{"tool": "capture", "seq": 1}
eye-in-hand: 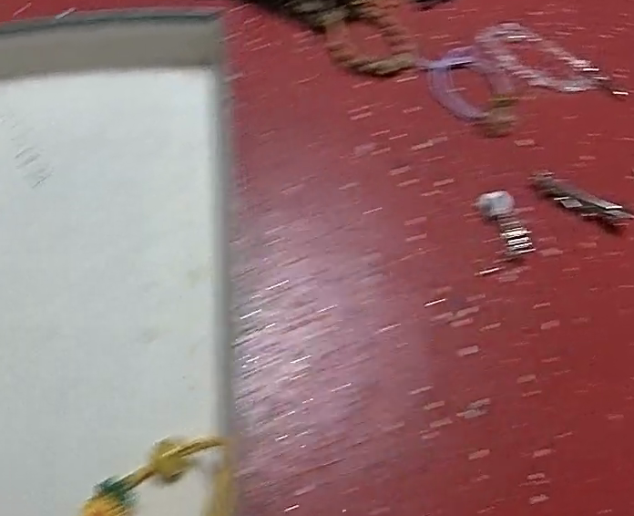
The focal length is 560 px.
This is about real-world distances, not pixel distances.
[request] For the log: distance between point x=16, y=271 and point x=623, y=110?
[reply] 38.8 cm
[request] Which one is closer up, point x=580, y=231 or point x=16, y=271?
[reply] Point x=16, y=271
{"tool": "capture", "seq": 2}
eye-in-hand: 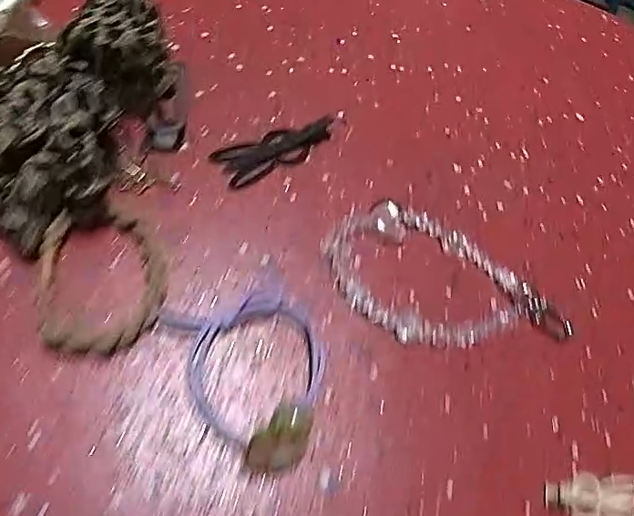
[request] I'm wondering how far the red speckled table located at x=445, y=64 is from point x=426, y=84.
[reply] 2.7 cm
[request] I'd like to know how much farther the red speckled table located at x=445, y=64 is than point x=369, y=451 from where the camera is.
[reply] 11.6 cm
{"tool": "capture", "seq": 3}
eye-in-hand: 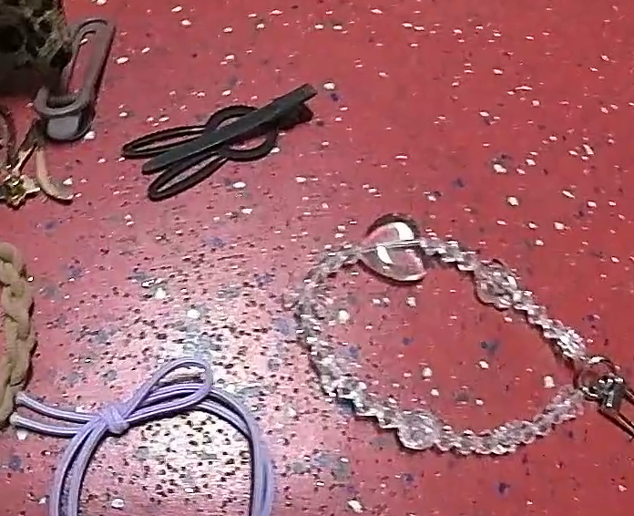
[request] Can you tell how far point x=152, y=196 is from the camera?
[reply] 13.8 cm
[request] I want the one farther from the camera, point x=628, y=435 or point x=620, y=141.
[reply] Point x=620, y=141
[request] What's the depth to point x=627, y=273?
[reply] 16.8 cm
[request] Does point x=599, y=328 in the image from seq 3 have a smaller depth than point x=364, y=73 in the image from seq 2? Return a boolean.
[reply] True
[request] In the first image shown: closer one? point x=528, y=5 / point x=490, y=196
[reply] Point x=490, y=196
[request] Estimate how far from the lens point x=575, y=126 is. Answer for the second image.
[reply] 30.3 cm
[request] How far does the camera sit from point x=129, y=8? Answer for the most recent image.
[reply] 17.6 cm
